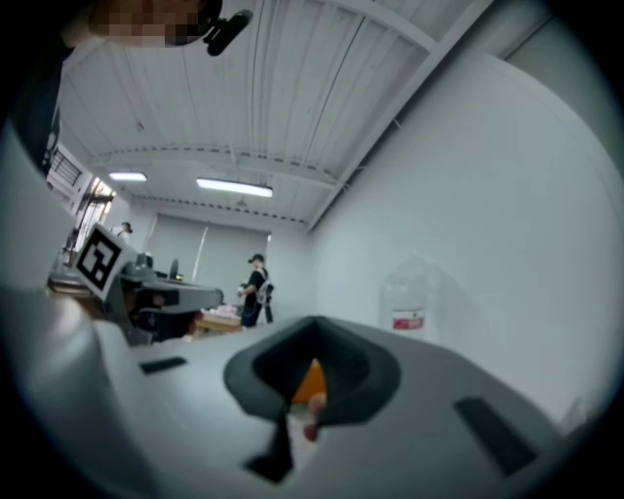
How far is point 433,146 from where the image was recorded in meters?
0.737

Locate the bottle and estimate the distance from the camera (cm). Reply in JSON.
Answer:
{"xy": [413, 297], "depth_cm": 62.0}

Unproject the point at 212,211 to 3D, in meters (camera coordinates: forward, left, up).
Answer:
(3.369, 2.705, 0.911)

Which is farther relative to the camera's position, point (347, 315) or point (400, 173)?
point (347, 315)

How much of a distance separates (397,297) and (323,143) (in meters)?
1.804

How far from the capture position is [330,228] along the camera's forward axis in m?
2.651

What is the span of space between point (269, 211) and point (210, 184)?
171.3 cm

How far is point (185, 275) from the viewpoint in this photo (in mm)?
3022

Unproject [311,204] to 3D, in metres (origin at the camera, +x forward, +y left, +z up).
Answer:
(3.015, 0.071, 0.869)

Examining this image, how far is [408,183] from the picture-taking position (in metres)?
0.984

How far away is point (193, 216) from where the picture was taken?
3297mm

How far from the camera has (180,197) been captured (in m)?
2.854

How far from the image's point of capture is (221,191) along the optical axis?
2707 millimetres

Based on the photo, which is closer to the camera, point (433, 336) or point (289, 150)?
point (433, 336)

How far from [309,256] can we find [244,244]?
1.746m

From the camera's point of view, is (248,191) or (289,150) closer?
(289,150)

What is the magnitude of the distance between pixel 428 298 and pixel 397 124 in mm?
1491

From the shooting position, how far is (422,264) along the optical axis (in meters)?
0.686
